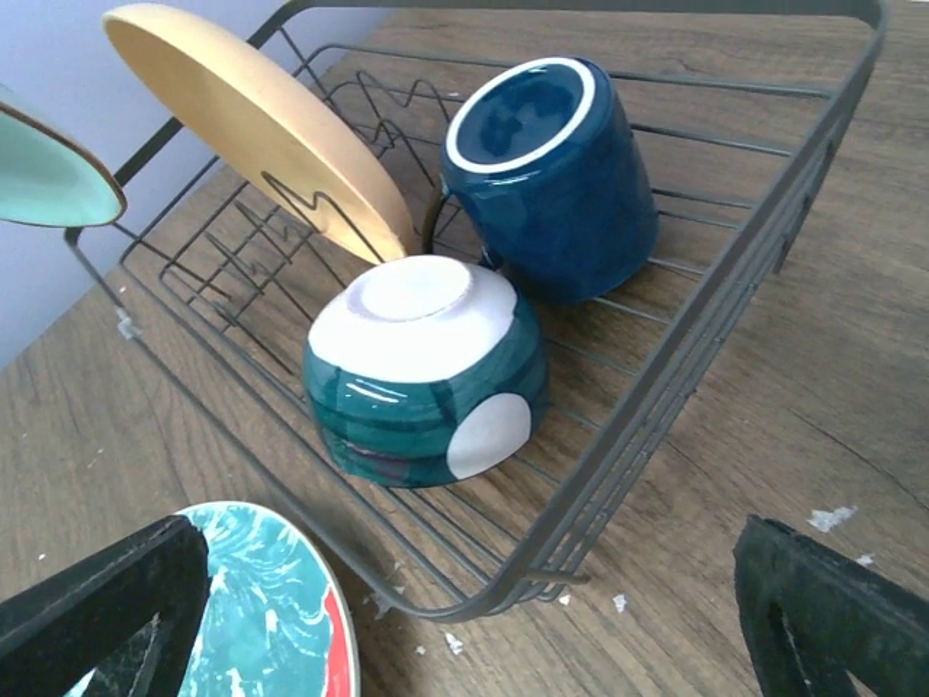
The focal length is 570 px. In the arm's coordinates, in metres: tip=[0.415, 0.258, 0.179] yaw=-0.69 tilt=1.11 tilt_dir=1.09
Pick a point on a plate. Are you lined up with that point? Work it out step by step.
Plate: at (234, 83)
Where the gripper would land, going straight down: (633, 667)
Gap right in the picture ≈ -0.099 m
Gap up in the picture ≈ 0.195 m
Picture right, in the arm's axes = (cos(yaw), sin(yaw)) = (cos(-0.69), sin(-0.69)) = (0.771, -0.637)
Picture up, in the arm's axes = (-sin(yaw), cos(yaw)) = (0.637, 0.771)
Move = gap right × picture right + gap up × picture up = -0.099 × (0.771, -0.637) + 0.195 × (0.637, 0.771) = (0.048, 0.213) m
Target = tip + move = (0.415, 0.258) + (0.048, 0.213) = (0.463, 0.471) m
Length of the move = √(0.048² + 0.213²) = 0.218 m
Lined up (within 0.02 m)? 0.218 ≥ 0.02, so no
